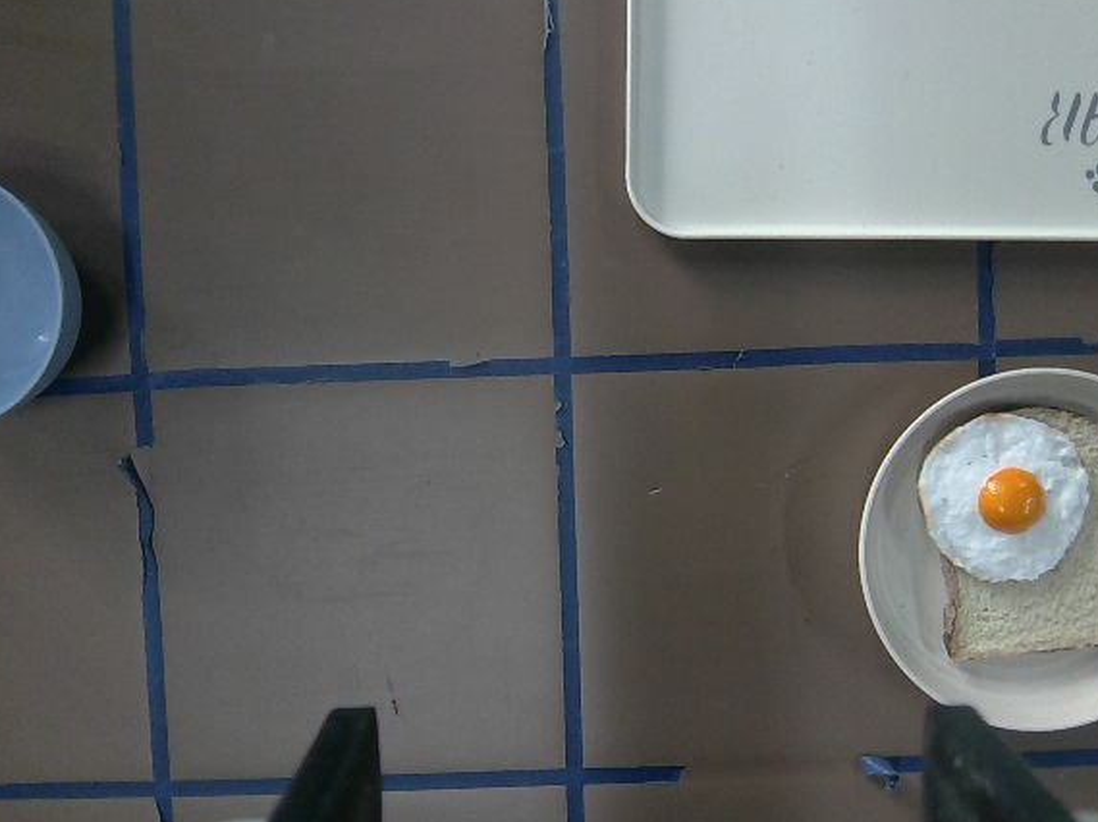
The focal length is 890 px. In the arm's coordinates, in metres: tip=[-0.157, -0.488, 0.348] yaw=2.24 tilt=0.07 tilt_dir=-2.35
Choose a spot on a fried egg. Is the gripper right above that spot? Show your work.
Fried egg: pixel (1004, 481)
Spot straight below the gripper: (602, 484)
Offset right in the image ≈ 0.216 m
Offset up in the image ≈ 0.004 m
Image right, in the arm's axes = (cos(yaw), sin(yaw)) = (cos(2.24), sin(2.24)) = (-0.620, 0.784)
Image up, in the arm's axes = (-sin(yaw), cos(yaw)) = (-0.784, -0.620)
Move = offset right × image right + offset up × image up = 0.216 × (-0.620, 0.784) + 0.004 × (-0.784, -0.620) = (-0.137, 0.167) m
Target = tip + move = (-0.157, -0.488) + (-0.137, 0.167) = (-0.294, -0.321) m
Distance to move = √((-0.137)² + 0.167²) = 0.216 m
Lined up (within 0.02 m)? 0.216 ≥ 0.02, so no
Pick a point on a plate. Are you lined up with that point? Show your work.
Plate: pixel (1060, 689)
Spot straight below the gripper: (602, 484)
Offset right in the image ≈ 0.258 m
Offset up in the image ≈ -0.117 m
Image right, in the arm's axes = (cos(yaw), sin(yaw)) = (cos(2.24), sin(2.24)) = (-0.620, 0.784)
Image up, in the arm's axes = (-sin(yaw), cos(yaw)) = (-0.784, -0.620)
Move = offset right × image right + offset up × image up = 0.258 × (-0.620, 0.784) + (-0.117) × (-0.784, -0.620) = (-0.068, 0.275) m
Target = tip + move = (-0.157, -0.488) + (-0.068, 0.275) = (-0.225, -0.213) m
Distance to move = √((-0.068)² + 0.275²) = 0.283 m
Lined up (within 0.02 m)? 0.283 ≥ 0.02, so no
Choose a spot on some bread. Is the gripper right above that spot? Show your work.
Bread: pixel (1085, 602)
Spot straight below the gripper: (602, 484)
Offset right in the image ≈ 0.268 m
Offset up in the image ≈ -0.066 m
Image right, in the arm's axes = (cos(yaw), sin(yaw)) = (cos(2.24), sin(2.24)) = (-0.620, 0.784)
Image up, in the arm's axes = (-sin(yaw), cos(yaw)) = (-0.784, -0.620)
Move = offset right × image right + offset up × image up = 0.268 × (-0.620, 0.784) + (-0.066) × (-0.784, -0.620) = (-0.114, 0.251) m
Target = tip + move = (-0.157, -0.488) + (-0.114, 0.251) = (-0.271, -0.237) m
Distance to move = √((-0.114)² + 0.251²) = 0.276 m
Lined up (within 0.02 m)? 0.276 ≥ 0.02, so no
